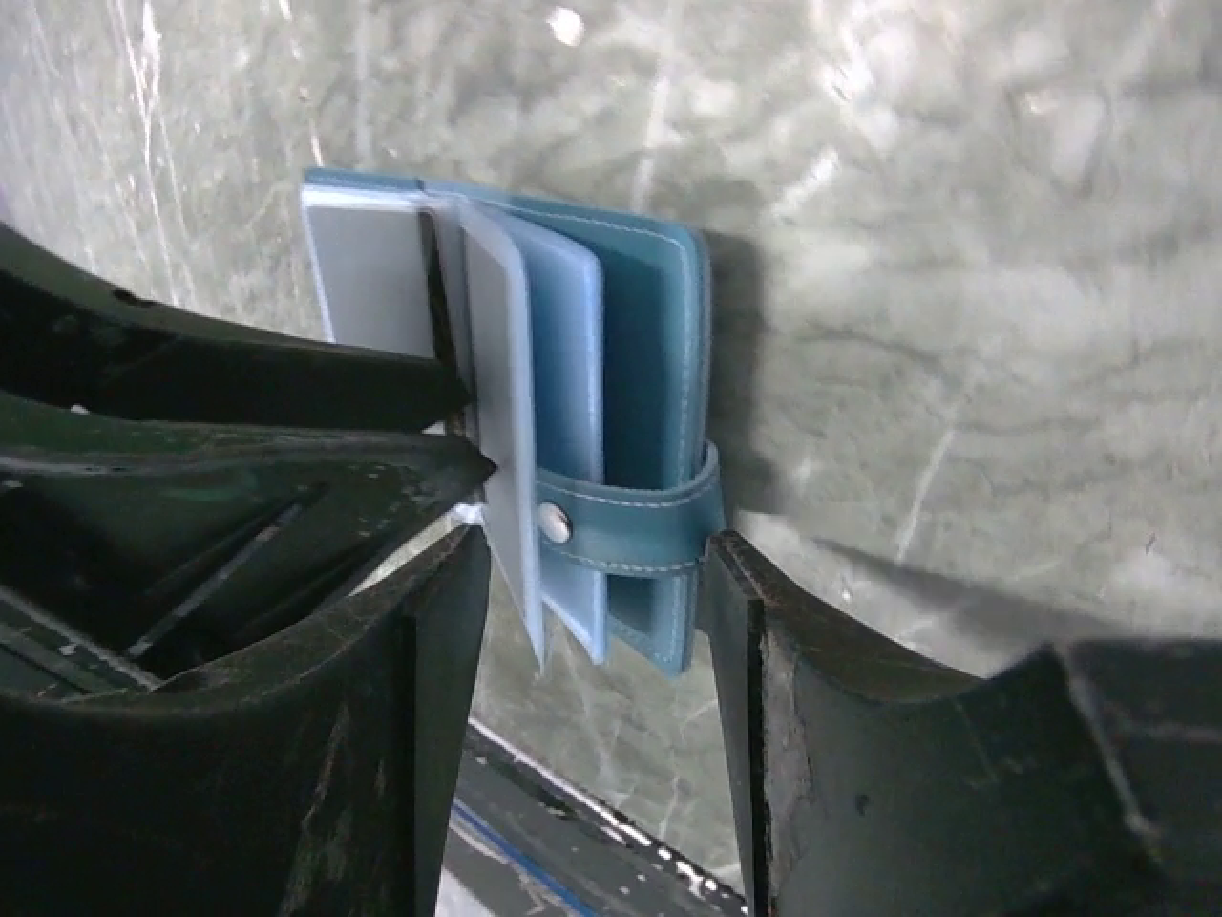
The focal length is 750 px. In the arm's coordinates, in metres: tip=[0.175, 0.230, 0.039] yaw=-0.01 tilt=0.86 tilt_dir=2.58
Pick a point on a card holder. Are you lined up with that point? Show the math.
Card holder: at (575, 304)
Going straight down, the gripper lands at: (609, 537)
Offset right in the picture ≈ -0.012 m
Offset up in the picture ≈ 0.044 m
Picture right, in the arm's axes = (cos(yaw), sin(yaw)) = (cos(-0.01), sin(-0.01)) = (1.000, -0.010)
Picture up, in the arm's axes = (-sin(yaw), cos(yaw)) = (0.010, 1.000)
Move = offset right * picture right + offset up * picture up = -0.012 * (1.000, -0.010) + 0.044 * (0.010, 1.000) = (-0.012, 0.044) m
Goal = tip + move = (0.175, 0.230) + (-0.012, 0.044) = (0.163, 0.274) m
Distance to move = sqrt((-0.012)^2 + 0.044^2) = 0.046 m
Lined up (within 0.02 m)? 0.046 >= 0.02, so no
